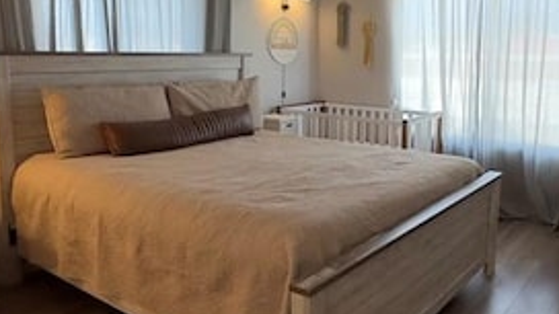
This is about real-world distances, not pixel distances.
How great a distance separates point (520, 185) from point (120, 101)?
2951 millimetres

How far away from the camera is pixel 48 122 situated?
304 centimetres

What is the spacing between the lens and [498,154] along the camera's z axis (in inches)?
162

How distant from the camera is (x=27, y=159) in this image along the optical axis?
3.04m

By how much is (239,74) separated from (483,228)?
2.20 m

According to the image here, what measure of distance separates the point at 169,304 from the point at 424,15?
10.7ft

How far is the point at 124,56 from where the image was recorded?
3.43 metres

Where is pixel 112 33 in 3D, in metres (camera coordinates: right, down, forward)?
(-1.02, -0.77, 3.46)

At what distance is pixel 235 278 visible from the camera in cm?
186

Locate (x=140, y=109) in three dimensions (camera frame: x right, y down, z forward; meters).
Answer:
(-0.79, -0.28, 3.23)

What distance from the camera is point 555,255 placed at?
129 inches

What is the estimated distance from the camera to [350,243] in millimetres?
1917

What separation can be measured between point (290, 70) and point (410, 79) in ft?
3.55

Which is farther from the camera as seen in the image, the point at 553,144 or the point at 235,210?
the point at 553,144

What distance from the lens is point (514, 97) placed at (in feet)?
12.9

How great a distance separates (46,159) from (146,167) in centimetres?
63

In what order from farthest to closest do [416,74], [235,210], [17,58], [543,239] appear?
[416,74] > [543,239] > [17,58] > [235,210]

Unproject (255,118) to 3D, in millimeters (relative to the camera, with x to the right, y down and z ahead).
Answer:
(-150, -288, 3927)

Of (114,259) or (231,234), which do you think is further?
(114,259)

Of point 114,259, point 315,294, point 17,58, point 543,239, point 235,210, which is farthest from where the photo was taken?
point 543,239

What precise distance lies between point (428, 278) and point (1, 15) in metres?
2.56

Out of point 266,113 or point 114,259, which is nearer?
point 114,259

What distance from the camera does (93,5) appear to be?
3382mm
